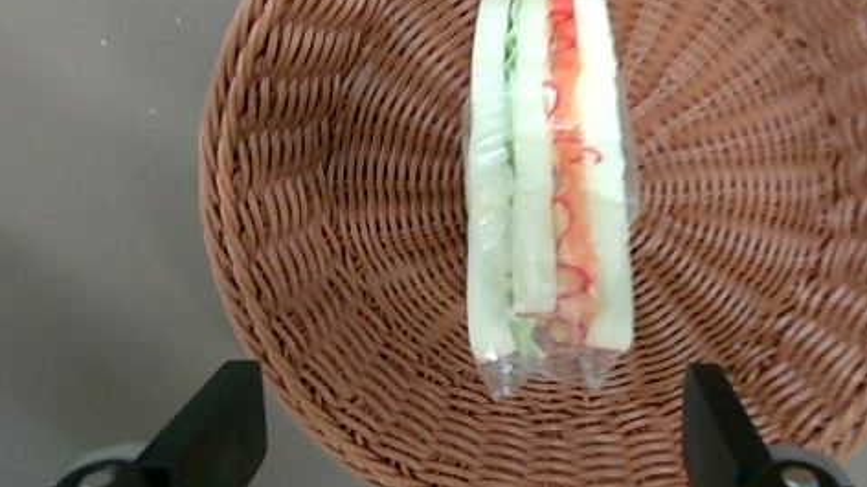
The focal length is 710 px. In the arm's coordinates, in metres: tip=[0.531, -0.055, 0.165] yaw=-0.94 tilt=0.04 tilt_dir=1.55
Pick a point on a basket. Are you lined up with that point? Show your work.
Basket: at (794, 70)
Going straight down, the gripper lands at: (491, 321)
Offset right in the image ≈ 0.118 m
Offset up in the image ≈ 0.063 m
Image right, in the arm's axes = (cos(yaw), sin(yaw)) = (cos(-0.94), sin(-0.94)) = (0.590, -0.808)
Image up, in the arm's axes = (-sin(yaw), cos(yaw)) = (0.808, 0.590)
Move = offset right × image right + offset up × image up = 0.118 × (0.590, -0.808) + 0.063 × (0.808, 0.590) = (0.121, -0.058) m
New position = tip + move = (0.531, -0.055) + (0.121, -0.058) = (0.652, -0.113) m
Distance to move = √(0.121² + (-0.058)²) = 0.134 m
Lined up (within 0.02 m)? 0.134 ≥ 0.02, so no
